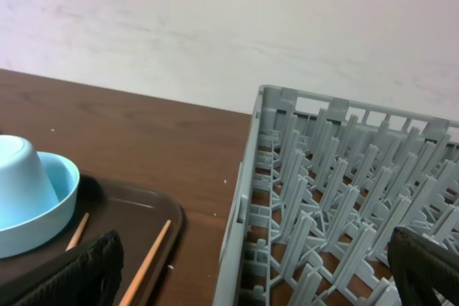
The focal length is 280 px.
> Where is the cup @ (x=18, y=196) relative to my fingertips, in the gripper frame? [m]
Left 0.200 m, down 0.062 m, forward 0.125 m.
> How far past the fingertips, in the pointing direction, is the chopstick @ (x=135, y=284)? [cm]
9.8 cm.
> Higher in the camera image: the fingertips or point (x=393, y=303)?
The fingertips.
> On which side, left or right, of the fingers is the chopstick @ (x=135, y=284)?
Left.
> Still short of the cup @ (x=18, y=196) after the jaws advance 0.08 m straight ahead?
Yes.
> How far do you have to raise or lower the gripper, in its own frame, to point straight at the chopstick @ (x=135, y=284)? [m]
Down 0.134 m.
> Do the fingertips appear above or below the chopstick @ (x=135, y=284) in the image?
Above.
